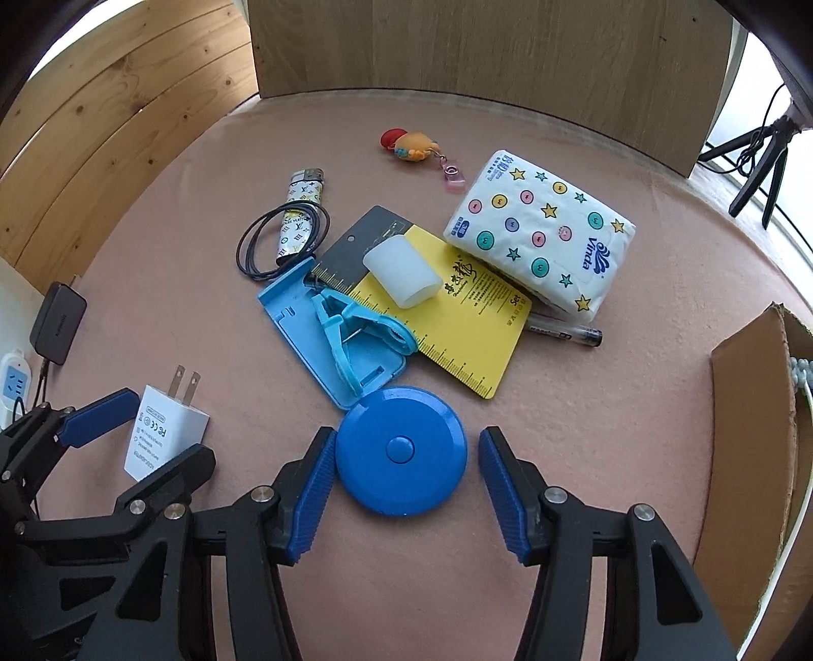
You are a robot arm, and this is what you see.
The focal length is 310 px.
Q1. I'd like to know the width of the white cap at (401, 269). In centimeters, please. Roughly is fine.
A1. Close to 2 centimeters.

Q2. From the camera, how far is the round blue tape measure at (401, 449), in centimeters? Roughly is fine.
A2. It's about 11 centimeters away.

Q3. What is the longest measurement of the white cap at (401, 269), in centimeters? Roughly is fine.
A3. I'd guess 3 centimeters.

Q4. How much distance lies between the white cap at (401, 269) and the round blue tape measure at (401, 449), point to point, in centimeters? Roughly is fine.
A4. Roughly 7 centimeters in a straight line.

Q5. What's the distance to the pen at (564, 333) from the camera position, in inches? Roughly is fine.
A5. The pen at (564, 333) sits about 5 inches away.

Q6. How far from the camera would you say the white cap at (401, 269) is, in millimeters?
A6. The depth is 124 millimeters.

